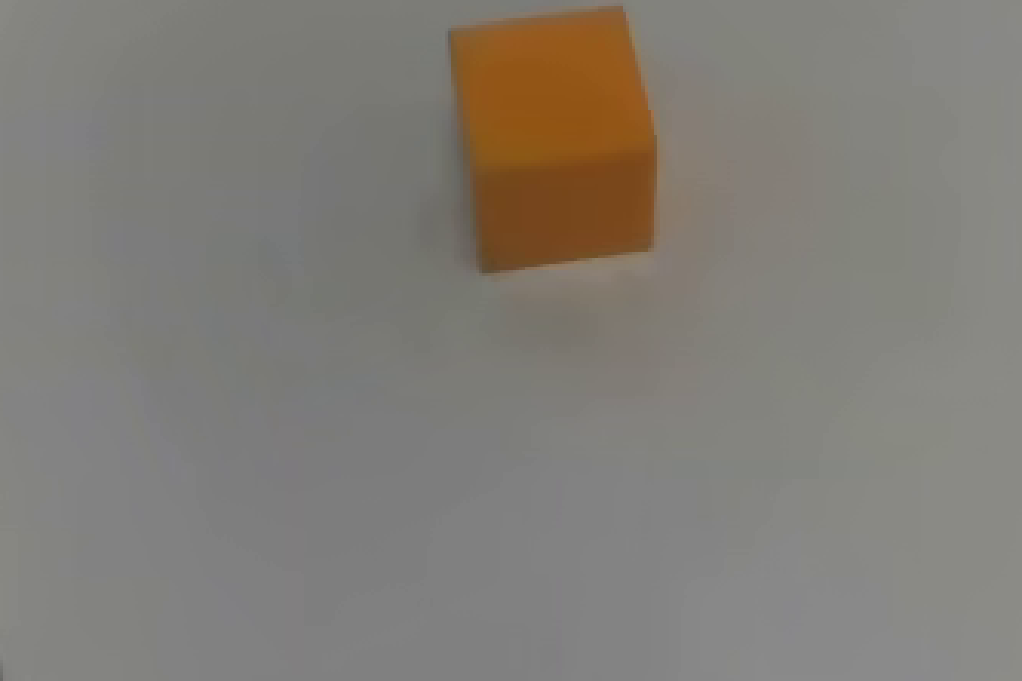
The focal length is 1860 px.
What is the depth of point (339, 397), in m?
0.382
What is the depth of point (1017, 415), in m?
0.377
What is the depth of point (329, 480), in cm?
37.1
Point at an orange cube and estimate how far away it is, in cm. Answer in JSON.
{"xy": [553, 133], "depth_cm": 37.4}
